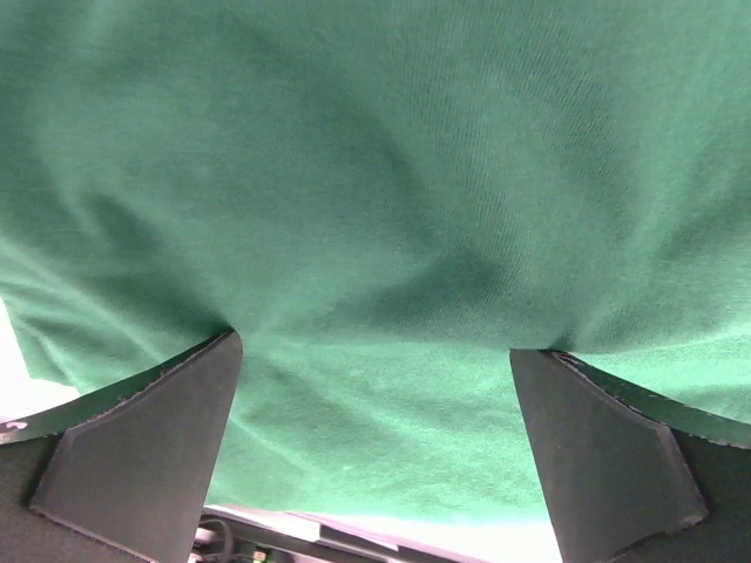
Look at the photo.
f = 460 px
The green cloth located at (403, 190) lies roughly 6 centimeters from the fingertips.
